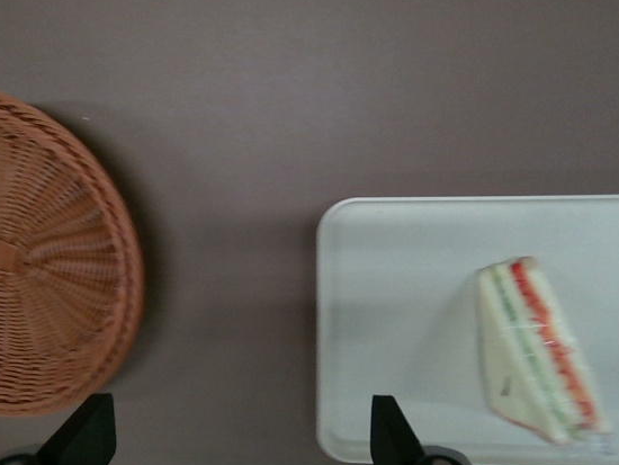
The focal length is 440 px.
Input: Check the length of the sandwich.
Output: 14.6 centimeters
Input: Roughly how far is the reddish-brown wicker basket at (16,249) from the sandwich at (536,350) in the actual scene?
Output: 46.4 centimeters
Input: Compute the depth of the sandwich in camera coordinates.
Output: 34.3 centimeters
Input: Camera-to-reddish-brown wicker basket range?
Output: 41.1 centimeters
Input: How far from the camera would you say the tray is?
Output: 40.8 centimeters
